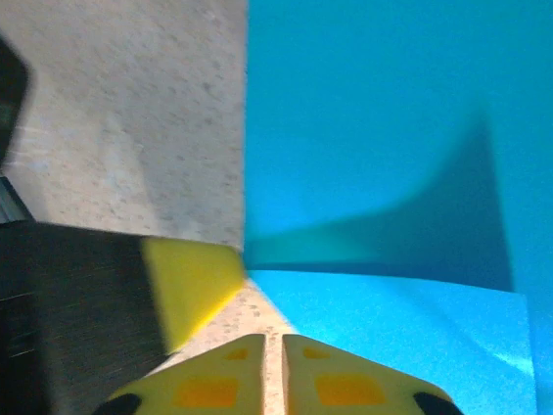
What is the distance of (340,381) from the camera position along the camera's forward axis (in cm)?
7.2

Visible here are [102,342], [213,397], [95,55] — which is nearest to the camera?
[213,397]

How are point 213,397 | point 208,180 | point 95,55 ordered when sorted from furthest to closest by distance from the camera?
point 95,55, point 208,180, point 213,397

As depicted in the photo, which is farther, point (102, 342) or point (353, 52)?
point (353, 52)

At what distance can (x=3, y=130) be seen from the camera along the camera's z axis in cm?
13.4

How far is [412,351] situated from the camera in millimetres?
124

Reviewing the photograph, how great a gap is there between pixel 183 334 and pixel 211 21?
0.140 m

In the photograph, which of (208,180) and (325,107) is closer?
(325,107)

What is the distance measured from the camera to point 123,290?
105 mm

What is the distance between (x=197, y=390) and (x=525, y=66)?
0.361 feet

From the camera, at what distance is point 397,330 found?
12.7 centimetres

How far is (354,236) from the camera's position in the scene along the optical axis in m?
0.134

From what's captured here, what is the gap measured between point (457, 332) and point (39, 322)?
11.9 cm

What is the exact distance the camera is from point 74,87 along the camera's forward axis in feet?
0.923

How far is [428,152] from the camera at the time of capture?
117 millimetres

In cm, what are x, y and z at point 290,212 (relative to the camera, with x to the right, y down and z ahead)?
(0.5, 0.2, 15.1)

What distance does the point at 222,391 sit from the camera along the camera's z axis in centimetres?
7.2

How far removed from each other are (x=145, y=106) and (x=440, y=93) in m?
0.165

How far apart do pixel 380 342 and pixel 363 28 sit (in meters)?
0.106

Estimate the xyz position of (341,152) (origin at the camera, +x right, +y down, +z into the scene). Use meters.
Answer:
(0.023, -0.020, 0.136)

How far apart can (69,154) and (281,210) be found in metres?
0.223

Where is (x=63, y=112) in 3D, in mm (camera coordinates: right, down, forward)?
(-169, -76, 299)

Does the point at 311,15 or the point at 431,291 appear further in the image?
the point at 311,15
